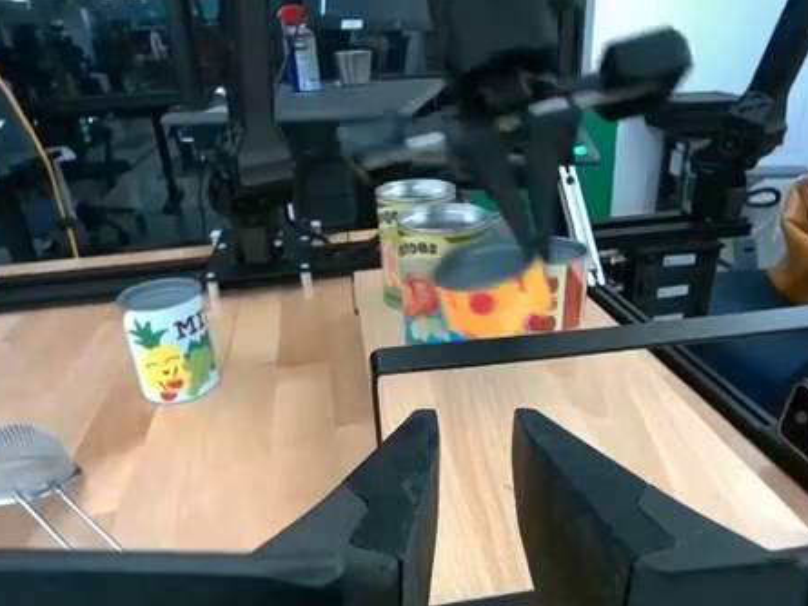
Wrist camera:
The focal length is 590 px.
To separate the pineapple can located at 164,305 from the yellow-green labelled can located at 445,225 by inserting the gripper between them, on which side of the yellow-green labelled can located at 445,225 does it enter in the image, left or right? left
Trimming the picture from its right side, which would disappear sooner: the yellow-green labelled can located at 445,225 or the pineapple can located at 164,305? the yellow-green labelled can
